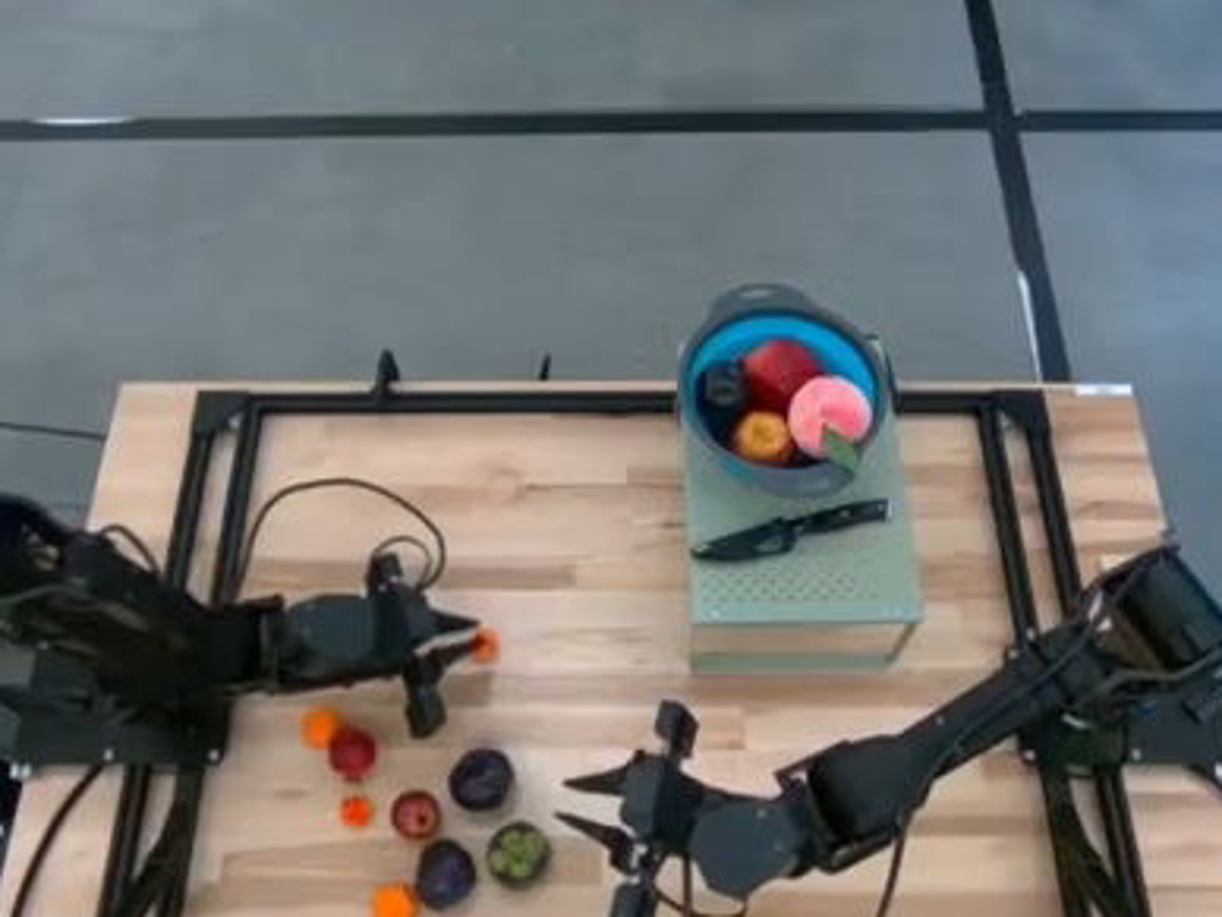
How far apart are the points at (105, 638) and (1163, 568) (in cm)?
81.0
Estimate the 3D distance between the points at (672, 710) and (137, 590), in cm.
42.5
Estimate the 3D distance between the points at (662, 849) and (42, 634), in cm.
51.3
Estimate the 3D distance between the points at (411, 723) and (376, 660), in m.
0.071
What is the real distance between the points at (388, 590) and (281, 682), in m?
0.125
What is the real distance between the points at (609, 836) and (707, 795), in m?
0.086
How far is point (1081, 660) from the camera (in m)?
0.646
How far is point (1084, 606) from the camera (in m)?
0.664
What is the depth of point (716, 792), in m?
0.770
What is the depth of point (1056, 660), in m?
0.650
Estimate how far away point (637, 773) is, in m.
0.747
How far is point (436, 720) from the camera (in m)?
0.931
